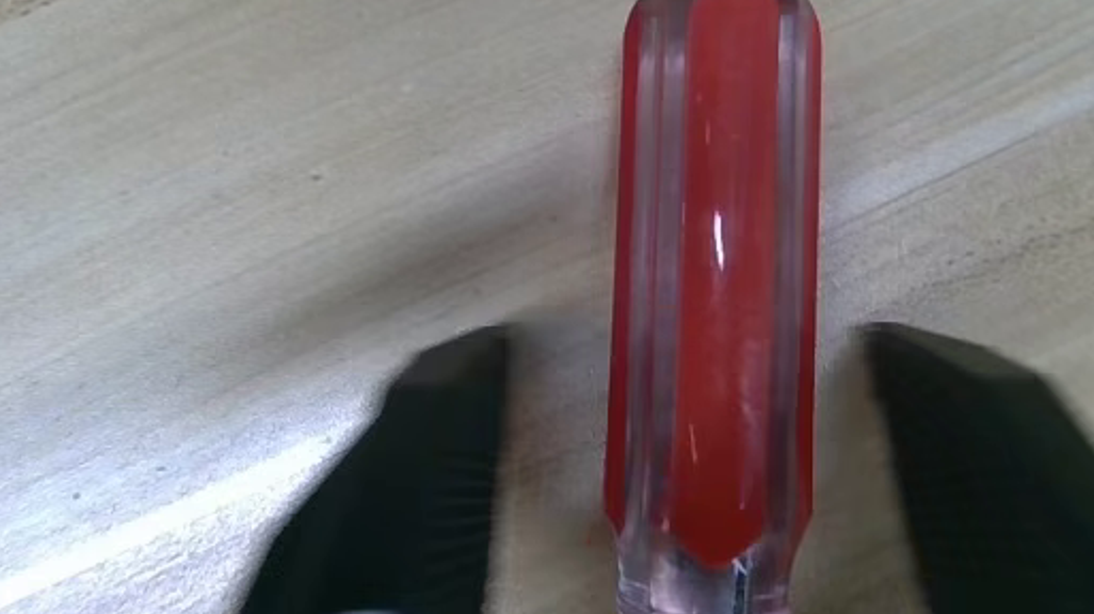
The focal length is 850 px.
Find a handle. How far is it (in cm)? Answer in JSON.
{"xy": [713, 248], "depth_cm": 8.9}
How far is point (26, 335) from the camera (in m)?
0.108
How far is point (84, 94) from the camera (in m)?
0.110
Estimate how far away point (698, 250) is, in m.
0.089
